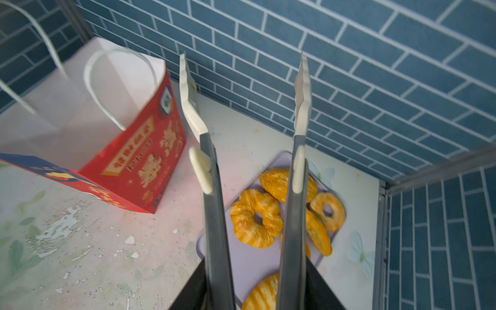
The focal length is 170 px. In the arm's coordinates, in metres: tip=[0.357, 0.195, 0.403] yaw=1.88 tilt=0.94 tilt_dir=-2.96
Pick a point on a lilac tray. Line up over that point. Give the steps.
Lilac tray: pixel (254, 263)
Where the gripper would land: (224, 257)
Offset right in the image: about 0.075 m
Offset up in the image: about -0.014 m
Image right, in the arm's axes = (cos(yaw), sin(yaw)) = (cos(1.88), sin(1.88)) = (-0.304, 0.953)
Image up, in the arm's axes = (-sin(yaw), cos(yaw)) = (-0.953, -0.304)
Move = offset right * image right + offset up * image up = 0.075 * (-0.304, 0.953) + (-0.014) * (-0.953, -0.304) = (-0.009, 0.076) m
New position = tip + move = (0.357, 0.195) + (-0.009, 0.076) = (0.348, 0.271) m
Distance to move = sqrt((-0.009)^2 + 0.076^2) = 0.077 m
Lined up already (within 0.02 m)? 0.077 >= 0.02, so no
